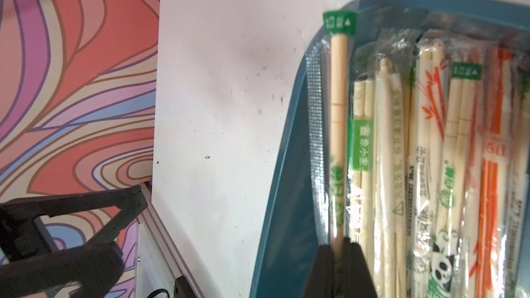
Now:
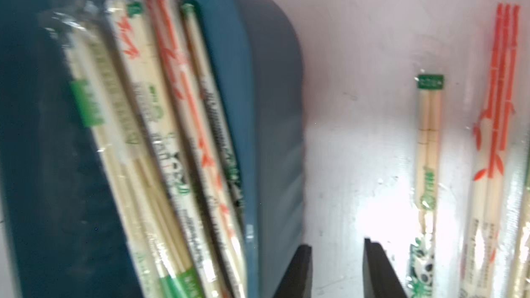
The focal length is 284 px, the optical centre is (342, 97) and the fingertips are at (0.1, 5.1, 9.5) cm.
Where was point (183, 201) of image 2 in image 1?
out of view
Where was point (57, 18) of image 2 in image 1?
[367, 51]
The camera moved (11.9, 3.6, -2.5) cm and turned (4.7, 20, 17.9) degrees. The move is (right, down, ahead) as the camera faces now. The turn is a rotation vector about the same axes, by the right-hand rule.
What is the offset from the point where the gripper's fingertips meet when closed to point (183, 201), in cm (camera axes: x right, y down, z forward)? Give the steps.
In image 1: out of view, so can't triangulate
Depth by eye ≈ 16.5 cm
Right of the camera ≈ -9.2 cm
Down from the camera ≈ 5.6 cm
From the fingertips = (right, down, depth) − fingertips = (-9.2, 5.6, 16.5) − (0.1, 5.1, 9.5) = (-9.3, 0.5, 7.0) cm
Is that point where the fingertips would close? no
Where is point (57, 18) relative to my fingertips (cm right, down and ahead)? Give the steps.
In image 1: (367, 51)
Lens distortion: small
Without the rotation = (367, 51) rotated by (-4.7, -20, -17.9) degrees = (256, 83)
Shift in x = 256 − 57 = 199 px
Pixels from centre = 256 − 342 = -86 px
Depth = (focal length × move right − pixels from centre × move ahead) / shift = (284 × 11.9 − (-86) × (-2.5)) / 199 = (3379.6 − 215) / 199 = 3164.6 / 199 = 15.9 cm
Right of the camera ≈ -16.0 cm
Down from the camera ≈ -4.2 cm
From the fingertips = (right, down, depth) − fingertips = (-16.0, -4.2, 15.9) − (0.1, 5.1, 9.5) = (-16.1, -9.3, 6.4) cm
Is that point where the fingertips would close? no
